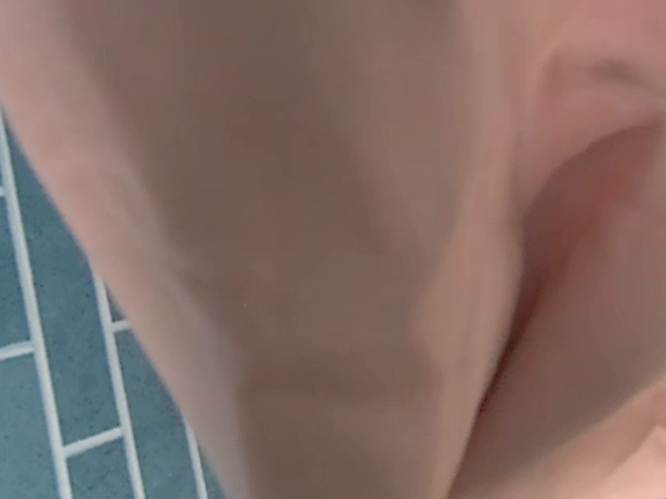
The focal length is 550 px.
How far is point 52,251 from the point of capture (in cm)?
37.2

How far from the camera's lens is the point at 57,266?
37.2cm

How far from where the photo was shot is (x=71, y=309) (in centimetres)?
37.3

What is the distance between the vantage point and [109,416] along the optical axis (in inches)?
14.76

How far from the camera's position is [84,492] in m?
0.358
